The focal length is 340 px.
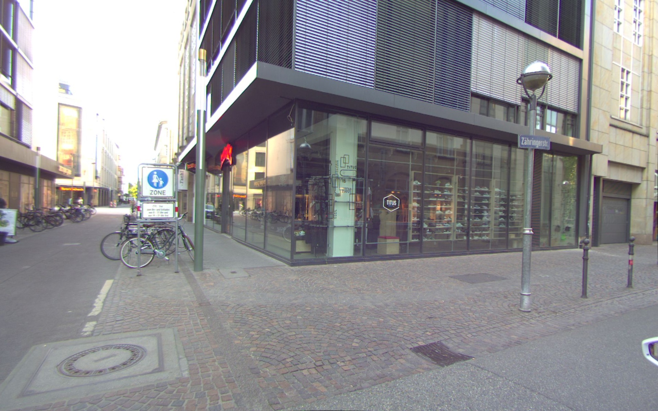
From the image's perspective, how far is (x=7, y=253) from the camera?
30.5 ft

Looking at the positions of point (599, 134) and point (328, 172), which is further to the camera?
point (599, 134)

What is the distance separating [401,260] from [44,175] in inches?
1446

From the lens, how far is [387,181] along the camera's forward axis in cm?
1865

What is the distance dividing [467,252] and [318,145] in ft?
22.6

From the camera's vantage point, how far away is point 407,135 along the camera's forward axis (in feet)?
33.0

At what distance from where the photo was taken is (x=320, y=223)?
9129mm

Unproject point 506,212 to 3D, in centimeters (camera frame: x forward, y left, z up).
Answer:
(1206, -626, -15)

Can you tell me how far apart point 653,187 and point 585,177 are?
1001 centimetres

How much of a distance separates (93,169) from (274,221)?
4877 centimetres

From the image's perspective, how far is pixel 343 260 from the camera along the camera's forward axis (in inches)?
338

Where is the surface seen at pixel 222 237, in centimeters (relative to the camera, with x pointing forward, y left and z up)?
(1286, 414, -109)

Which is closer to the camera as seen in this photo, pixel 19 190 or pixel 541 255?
pixel 541 255

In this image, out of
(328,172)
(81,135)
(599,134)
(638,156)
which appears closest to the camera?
(328,172)

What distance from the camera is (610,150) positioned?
1586 cm

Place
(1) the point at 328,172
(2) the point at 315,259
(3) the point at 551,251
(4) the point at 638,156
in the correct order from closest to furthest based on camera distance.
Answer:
(2) the point at 315,259 → (1) the point at 328,172 → (3) the point at 551,251 → (4) the point at 638,156

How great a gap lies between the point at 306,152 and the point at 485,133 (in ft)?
20.2

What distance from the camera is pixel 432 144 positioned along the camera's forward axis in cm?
1065

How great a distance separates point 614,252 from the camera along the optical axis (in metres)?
12.4

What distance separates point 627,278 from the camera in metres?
7.30

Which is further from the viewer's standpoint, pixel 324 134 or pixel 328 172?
pixel 324 134

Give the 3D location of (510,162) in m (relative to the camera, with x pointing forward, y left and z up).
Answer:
(13.27, -7.02, 1.70)

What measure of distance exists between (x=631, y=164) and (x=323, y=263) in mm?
18510
